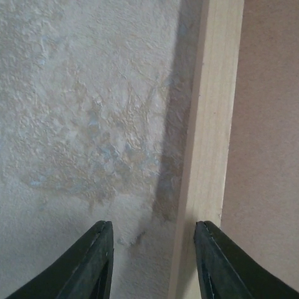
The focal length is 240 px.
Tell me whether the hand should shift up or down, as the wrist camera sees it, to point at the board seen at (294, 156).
Up
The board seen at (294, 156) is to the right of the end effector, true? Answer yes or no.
Yes
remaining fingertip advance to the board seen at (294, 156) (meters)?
Approximately 0.026 meters
